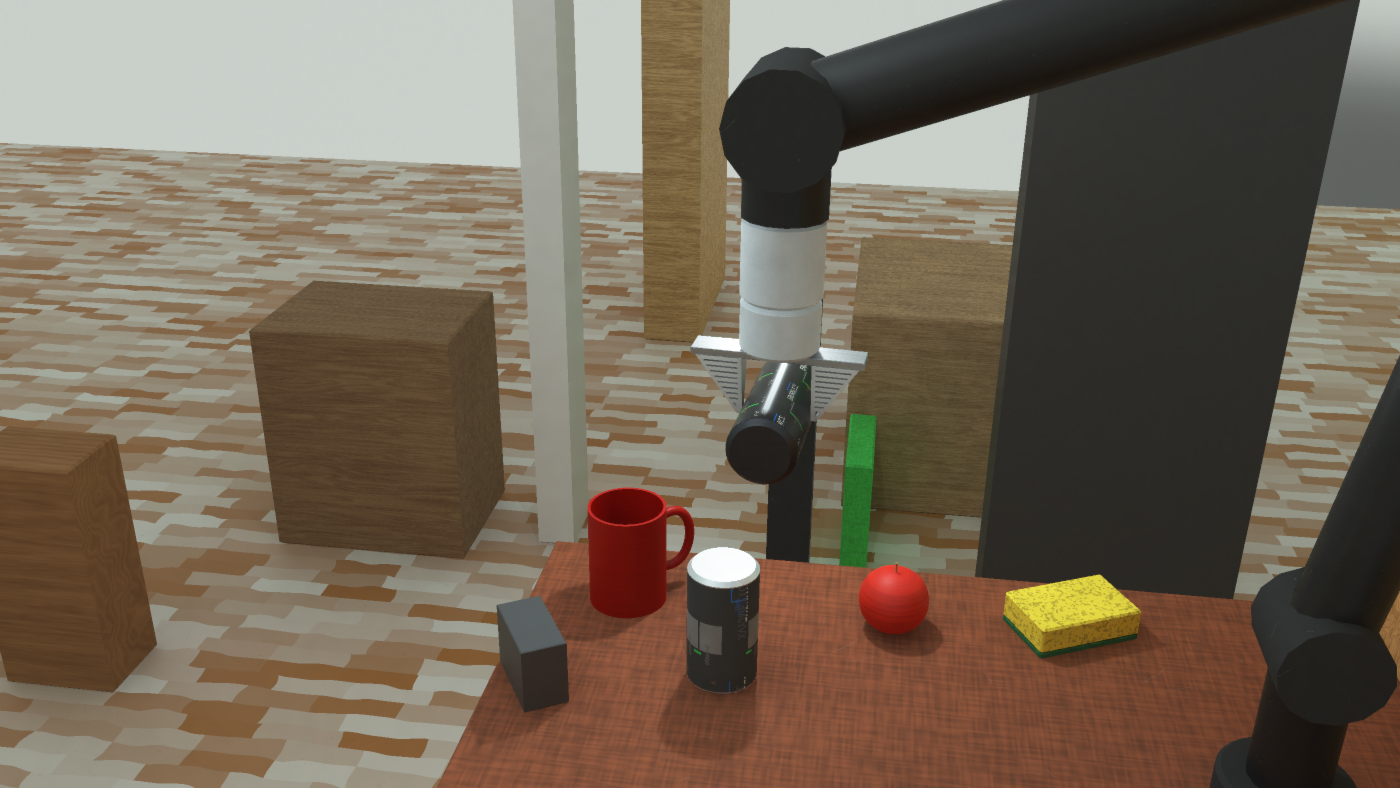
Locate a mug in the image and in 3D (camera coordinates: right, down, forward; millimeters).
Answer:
[631,551], at (-67, 155, 1265)

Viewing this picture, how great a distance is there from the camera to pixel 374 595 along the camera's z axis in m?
2.485

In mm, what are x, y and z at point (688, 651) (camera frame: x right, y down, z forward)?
(-11, 238, 1188)

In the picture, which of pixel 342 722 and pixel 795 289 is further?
pixel 342 722

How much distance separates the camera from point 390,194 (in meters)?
5.080

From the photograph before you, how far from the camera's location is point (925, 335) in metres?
2.629

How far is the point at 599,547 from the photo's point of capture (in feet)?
4.179

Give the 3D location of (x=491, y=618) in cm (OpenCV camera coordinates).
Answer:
(-39.2, 42.2, 241.8)

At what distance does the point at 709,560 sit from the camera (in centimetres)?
116.8

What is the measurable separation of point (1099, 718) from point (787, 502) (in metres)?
1.142

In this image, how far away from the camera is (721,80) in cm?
376.8

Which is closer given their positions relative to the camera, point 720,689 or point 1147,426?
point 720,689

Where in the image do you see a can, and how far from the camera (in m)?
[722, 620], 1.148 m

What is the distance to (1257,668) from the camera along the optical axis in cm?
123.0

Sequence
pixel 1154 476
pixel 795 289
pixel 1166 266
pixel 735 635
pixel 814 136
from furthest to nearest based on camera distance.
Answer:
pixel 1154 476 → pixel 1166 266 → pixel 735 635 → pixel 795 289 → pixel 814 136

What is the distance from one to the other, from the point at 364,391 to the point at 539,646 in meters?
1.450

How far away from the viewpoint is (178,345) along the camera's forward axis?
142.99 inches

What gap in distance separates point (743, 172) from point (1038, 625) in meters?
0.601

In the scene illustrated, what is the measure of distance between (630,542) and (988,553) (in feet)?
3.837
